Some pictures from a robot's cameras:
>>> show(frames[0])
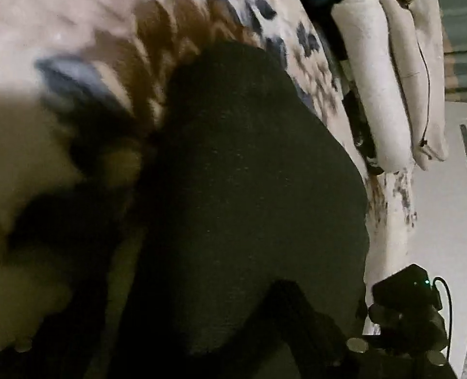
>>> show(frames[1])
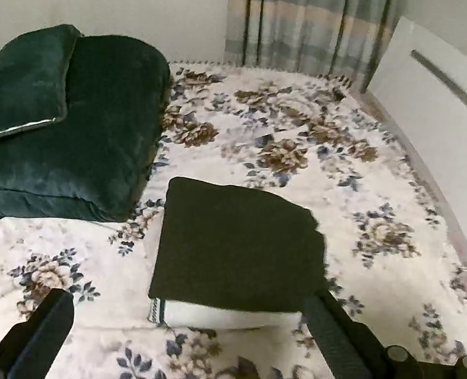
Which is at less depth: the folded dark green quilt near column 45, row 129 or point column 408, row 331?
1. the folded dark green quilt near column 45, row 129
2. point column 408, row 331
2
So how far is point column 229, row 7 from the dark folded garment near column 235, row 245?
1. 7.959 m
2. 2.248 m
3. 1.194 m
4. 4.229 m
3
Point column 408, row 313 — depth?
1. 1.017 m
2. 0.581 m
2
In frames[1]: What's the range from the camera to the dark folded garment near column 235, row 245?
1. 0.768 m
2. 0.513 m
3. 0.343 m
2
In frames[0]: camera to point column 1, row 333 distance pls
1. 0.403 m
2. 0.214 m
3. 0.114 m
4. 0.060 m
4
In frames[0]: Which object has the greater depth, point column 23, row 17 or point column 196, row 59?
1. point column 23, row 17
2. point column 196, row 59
2
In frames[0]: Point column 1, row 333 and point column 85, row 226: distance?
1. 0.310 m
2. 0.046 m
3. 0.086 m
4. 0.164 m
2
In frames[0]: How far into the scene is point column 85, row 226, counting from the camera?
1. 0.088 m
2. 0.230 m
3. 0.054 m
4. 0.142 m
1
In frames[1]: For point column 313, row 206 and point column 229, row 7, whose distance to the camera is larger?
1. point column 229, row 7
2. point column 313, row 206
1
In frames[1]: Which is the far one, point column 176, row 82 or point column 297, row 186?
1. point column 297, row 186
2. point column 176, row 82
2
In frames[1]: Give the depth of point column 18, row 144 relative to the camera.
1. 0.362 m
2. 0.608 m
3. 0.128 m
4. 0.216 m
2
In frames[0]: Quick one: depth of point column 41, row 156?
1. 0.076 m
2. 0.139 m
1
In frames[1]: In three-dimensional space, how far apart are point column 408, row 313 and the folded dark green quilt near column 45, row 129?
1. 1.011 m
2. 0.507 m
1
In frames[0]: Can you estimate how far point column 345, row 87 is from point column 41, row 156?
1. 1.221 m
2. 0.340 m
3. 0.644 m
2
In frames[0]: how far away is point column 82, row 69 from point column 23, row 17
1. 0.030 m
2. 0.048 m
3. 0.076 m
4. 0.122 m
1
